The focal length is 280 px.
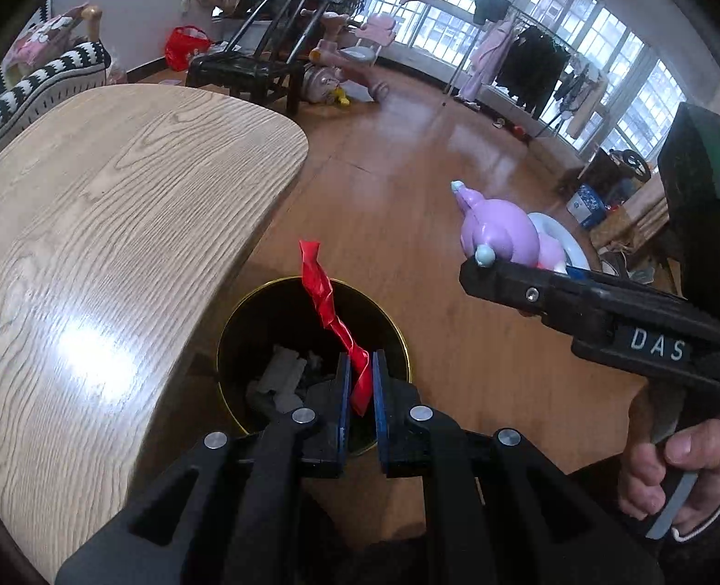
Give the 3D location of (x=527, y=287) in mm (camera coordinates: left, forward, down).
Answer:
(-63, 94, -2)

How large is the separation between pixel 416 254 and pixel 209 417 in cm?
71.0

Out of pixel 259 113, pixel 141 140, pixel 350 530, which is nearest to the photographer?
pixel 141 140

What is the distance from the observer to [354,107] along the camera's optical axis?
1360mm

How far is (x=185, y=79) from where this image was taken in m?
1.11

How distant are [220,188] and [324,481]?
52.7cm

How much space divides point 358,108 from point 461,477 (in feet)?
5.61

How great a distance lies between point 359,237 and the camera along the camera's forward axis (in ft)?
2.67

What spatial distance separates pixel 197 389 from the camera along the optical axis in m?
0.46

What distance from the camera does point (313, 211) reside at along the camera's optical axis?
2.669ft

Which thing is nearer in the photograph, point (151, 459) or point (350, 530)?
point (151, 459)

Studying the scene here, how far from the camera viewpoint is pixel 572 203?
5.493 ft

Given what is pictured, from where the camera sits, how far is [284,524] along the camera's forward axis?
4.2 cm

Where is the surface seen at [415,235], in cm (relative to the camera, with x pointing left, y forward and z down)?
(-18.1, 90.2, -18.5)

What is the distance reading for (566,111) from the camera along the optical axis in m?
1.65

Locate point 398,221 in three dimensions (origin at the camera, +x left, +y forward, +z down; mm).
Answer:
(-127, 910, -232)

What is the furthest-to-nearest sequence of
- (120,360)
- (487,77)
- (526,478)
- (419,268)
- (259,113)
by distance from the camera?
(487,77)
(419,268)
(259,113)
(120,360)
(526,478)

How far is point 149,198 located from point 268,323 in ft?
0.99

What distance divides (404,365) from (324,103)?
1.47 m

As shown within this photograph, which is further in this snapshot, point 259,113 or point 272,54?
point 272,54

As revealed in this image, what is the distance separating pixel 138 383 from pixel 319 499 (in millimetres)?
488

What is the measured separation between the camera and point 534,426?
672 millimetres

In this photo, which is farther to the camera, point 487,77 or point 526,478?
point 487,77
